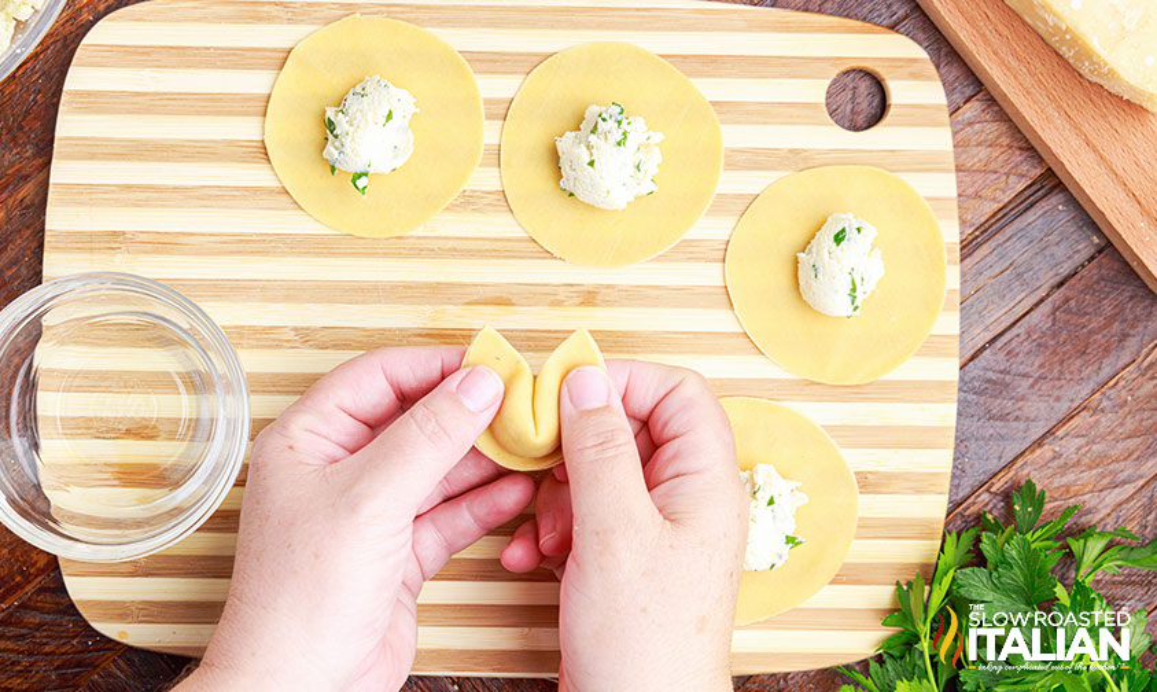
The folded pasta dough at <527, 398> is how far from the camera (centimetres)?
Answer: approx. 32.5 centimetres
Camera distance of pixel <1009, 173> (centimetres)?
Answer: approx. 38.4 centimetres
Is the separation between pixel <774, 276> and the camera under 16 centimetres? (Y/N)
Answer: N
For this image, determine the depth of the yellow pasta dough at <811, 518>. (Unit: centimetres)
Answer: approx. 37.4 centimetres
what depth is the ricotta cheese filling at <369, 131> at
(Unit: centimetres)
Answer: approx. 35.8 centimetres
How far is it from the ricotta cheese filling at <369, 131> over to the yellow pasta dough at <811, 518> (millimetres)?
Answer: approx. 202 millimetres
